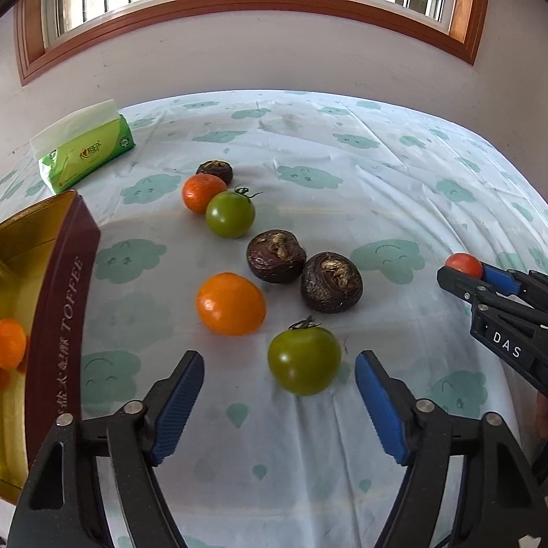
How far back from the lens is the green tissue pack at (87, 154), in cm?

Roughly 22.9 cm.

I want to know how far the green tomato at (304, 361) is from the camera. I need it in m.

Roughly 0.115 m.

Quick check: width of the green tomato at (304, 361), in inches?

Roughly 1.4 in.

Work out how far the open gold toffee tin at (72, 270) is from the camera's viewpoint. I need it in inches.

Roughly 5.5 in.

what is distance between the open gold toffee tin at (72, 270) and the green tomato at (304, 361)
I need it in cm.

Roughly 16.8 cm.

